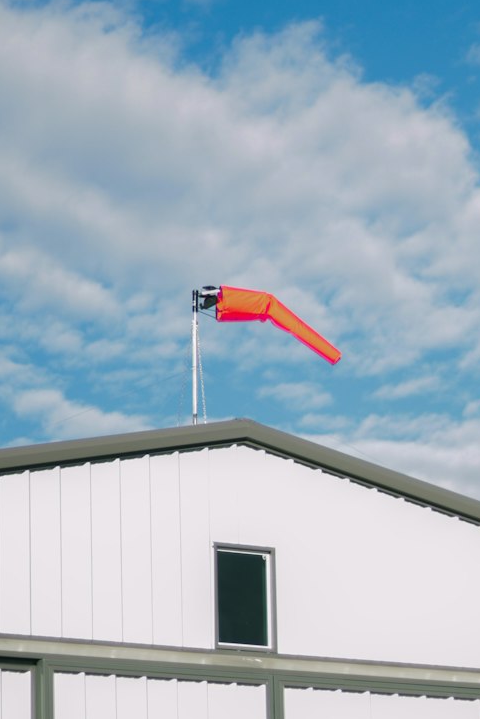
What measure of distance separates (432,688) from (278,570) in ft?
6.78

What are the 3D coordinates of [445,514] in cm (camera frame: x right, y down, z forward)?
(209, 157, 1830)

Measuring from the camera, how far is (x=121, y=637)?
1595cm

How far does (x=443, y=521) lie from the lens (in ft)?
60.0

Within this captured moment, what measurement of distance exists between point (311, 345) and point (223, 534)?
746 cm

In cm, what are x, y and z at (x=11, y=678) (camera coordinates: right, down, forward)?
(-193, 269, 1527)

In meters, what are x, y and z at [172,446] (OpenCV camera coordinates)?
(-0.63, 0.81, 16.68)

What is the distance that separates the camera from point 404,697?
1753 centimetres

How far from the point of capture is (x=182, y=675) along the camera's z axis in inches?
637

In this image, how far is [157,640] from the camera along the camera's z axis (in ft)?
53.0

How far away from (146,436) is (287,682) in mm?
2648

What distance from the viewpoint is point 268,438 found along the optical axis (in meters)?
17.3

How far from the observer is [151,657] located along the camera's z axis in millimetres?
16020

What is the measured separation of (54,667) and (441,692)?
4.31 meters

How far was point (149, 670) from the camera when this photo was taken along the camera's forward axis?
630 inches

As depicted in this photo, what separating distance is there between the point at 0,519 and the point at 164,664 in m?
2.02

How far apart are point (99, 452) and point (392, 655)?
12.1ft

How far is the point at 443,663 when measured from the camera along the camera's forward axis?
1788 cm
